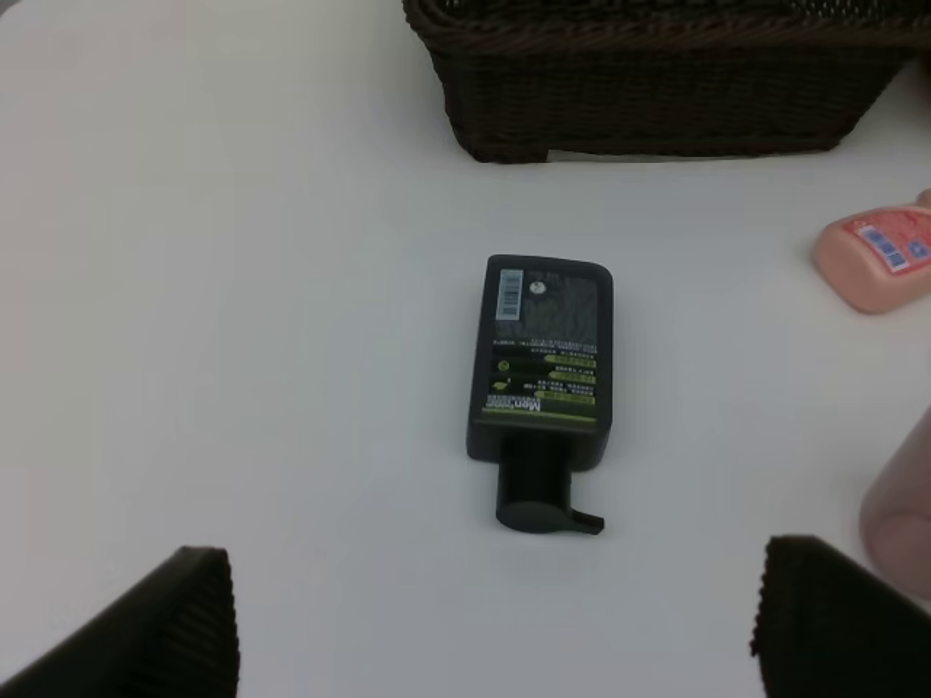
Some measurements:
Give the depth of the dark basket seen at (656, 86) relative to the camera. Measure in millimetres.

472 millimeters.

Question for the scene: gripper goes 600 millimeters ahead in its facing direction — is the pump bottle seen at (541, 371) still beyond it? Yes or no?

No.

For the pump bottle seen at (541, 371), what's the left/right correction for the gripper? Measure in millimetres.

Right: 30 millimeters.

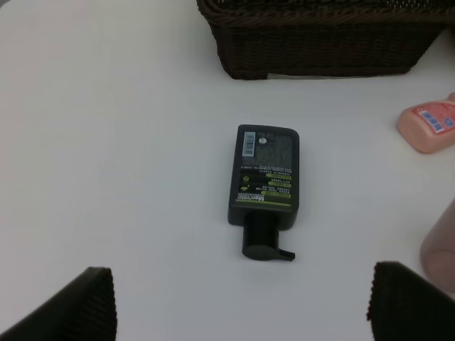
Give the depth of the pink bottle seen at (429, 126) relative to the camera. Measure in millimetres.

445 millimeters.

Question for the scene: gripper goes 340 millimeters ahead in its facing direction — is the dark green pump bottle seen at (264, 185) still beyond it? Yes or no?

No.

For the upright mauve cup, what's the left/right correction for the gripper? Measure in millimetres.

Right: 170 millimeters.

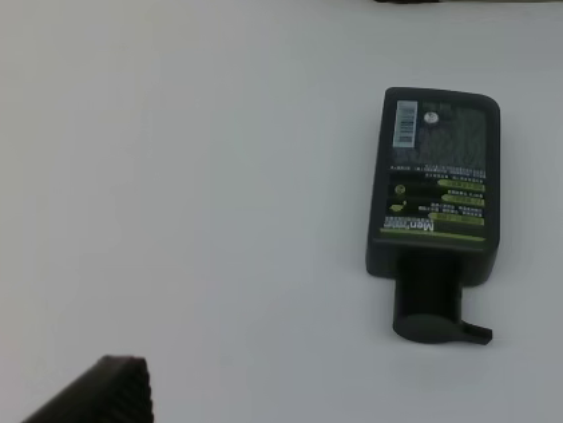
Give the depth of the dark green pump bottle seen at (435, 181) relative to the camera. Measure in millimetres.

406 millimeters.

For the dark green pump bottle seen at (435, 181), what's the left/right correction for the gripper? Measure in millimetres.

Right: 30 millimeters.

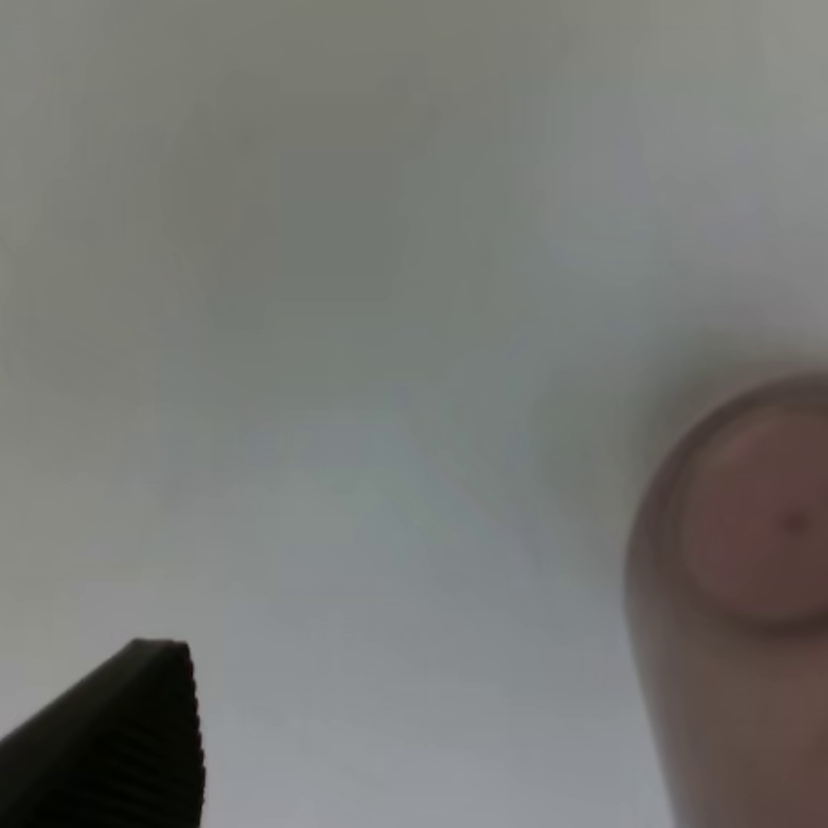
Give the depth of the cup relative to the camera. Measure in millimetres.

180 millimeters.

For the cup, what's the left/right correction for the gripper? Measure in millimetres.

Right: 43 millimeters.

